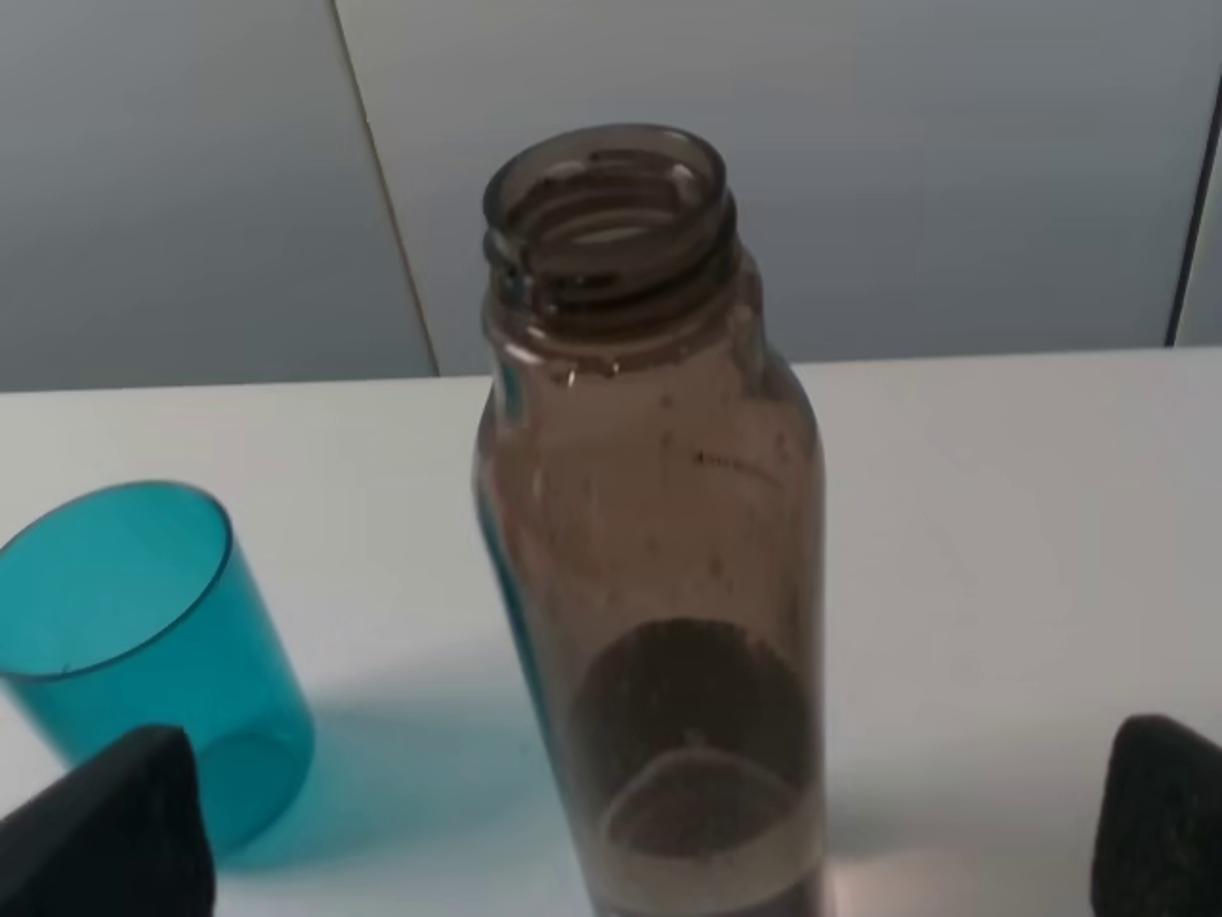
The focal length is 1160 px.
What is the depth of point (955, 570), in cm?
38.4
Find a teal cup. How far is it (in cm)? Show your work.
Pixel: (144, 650)
Edge pixels: (40, 729), (274, 629)
Size in the image = √((274 − 40)² + (729 − 629)²) = 254 px
Actual size ≈ 6.2 cm
Distance from the camera = focal length × actual size ÷ size in the image = 1160 × 6.2 ÷ 254 = 28.3 cm
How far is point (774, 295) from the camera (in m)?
0.605
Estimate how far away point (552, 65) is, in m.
0.536
